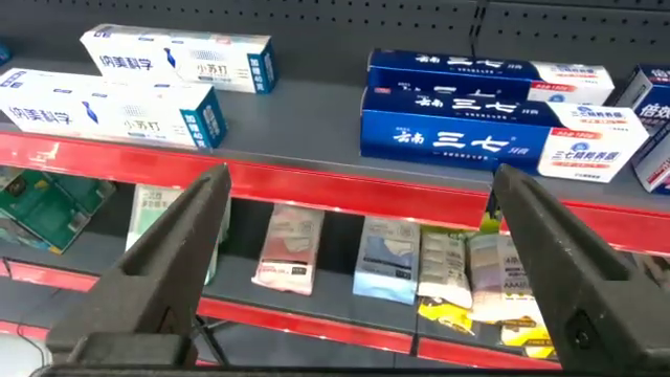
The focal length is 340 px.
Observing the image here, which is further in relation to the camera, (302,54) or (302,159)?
(302,54)

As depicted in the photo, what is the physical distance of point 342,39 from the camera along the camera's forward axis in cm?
50.3

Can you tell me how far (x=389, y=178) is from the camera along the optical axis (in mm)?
323

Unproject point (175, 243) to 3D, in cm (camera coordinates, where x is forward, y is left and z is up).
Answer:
(8.8, 3.9, -1.3)

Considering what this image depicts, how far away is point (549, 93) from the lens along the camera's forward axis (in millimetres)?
325

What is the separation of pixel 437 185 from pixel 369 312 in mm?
409

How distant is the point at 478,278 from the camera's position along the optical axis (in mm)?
641

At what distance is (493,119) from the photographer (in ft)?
0.932

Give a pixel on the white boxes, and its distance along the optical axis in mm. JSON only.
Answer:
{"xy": [105, 105], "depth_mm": 334}

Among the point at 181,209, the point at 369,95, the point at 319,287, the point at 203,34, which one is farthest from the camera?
the point at 319,287

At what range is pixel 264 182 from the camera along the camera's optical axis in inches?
13.73

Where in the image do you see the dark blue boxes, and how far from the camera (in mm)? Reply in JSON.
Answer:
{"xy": [503, 132], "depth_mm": 288}

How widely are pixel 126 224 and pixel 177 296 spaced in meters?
0.861

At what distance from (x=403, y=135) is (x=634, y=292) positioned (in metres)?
0.247

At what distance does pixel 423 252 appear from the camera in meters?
0.682

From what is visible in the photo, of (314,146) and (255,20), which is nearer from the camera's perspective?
(314,146)

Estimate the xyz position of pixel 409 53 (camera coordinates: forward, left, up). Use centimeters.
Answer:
(35.4, -8.4, 14.2)

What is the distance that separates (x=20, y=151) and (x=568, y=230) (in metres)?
0.529

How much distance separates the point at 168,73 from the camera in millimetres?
411
